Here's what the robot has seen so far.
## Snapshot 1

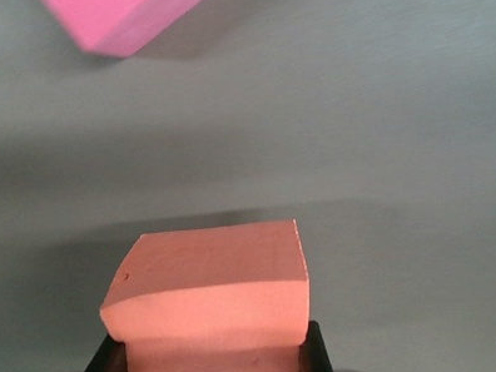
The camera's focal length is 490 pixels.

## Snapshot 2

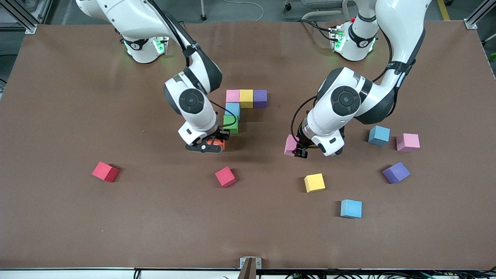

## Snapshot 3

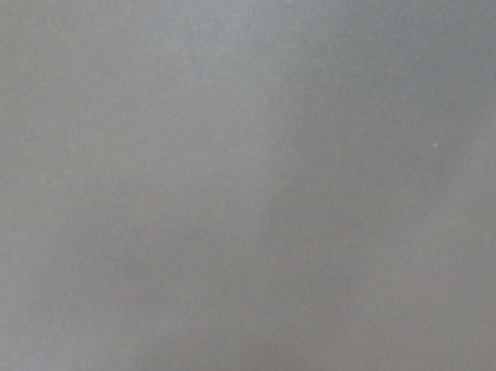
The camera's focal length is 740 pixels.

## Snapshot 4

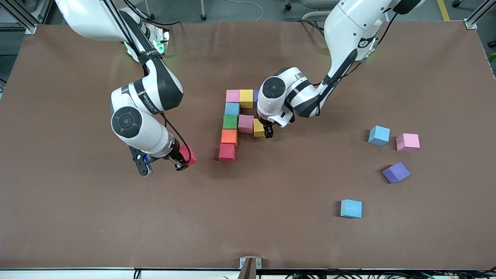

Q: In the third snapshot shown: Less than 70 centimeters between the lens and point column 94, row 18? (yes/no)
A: yes
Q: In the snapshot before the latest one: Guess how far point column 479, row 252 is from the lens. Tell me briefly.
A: Maybe 33.2 centimeters.
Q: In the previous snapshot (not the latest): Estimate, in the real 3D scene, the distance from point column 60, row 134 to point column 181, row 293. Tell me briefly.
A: They're about 8.8 centimeters apart.
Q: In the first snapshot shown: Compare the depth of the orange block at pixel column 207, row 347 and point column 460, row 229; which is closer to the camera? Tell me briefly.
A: I'd say the orange block at pixel column 207, row 347.
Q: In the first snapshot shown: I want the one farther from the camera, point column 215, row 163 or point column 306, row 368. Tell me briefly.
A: Point column 215, row 163, by depth.
